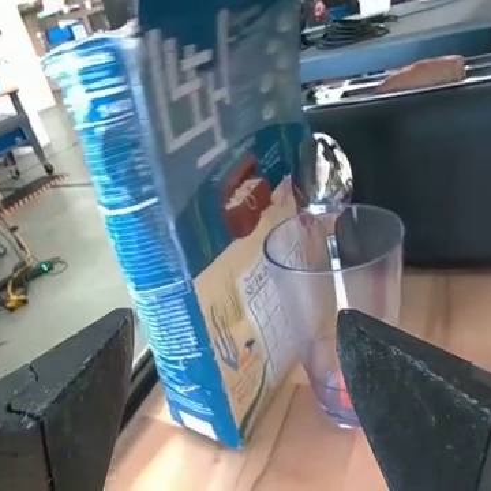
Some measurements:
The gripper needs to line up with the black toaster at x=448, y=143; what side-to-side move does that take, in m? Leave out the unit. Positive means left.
-0.208
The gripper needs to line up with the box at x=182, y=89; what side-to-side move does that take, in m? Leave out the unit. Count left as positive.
0.018
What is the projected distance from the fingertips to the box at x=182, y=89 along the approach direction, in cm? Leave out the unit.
15.0
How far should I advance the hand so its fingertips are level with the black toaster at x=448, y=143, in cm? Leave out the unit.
29.5
